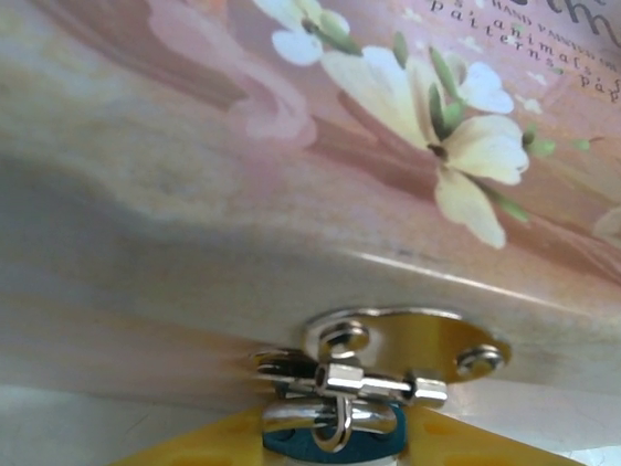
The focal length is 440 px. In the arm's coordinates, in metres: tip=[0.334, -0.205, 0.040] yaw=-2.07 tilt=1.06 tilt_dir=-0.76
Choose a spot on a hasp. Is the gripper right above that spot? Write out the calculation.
Hasp: at (399, 345)
Where the gripper would land: (338, 430)
Offset right in the image: about -0.011 m (as if seen from straight overhead; perspective puts the point's pixel right of the landing spot)
Offset up in the image: about 0.003 m
Image right, in the arm's axes = (cos(yaw), sin(yaw)) = (cos(-2.07), sin(-2.07)) = (-0.479, -0.878)
Image up, in the arm's axes = (-sin(yaw), cos(yaw)) = (0.878, -0.479)
Move = offset right * image right + offset up * image up = -0.011 * (-0.479, -0.878) + 0.003 * (0.878, -0.479) = (0.008, 0.008) m
Goal = tip + move = (0.334, -0.205) + (0.008, 0.008) = (0.342, -0.197) m
Distance to move = sqrt(0.008^2 + 0.008^2) = 0.011 m
Lined up (within 0.02 m)? 0.011 < 0.02, so yes
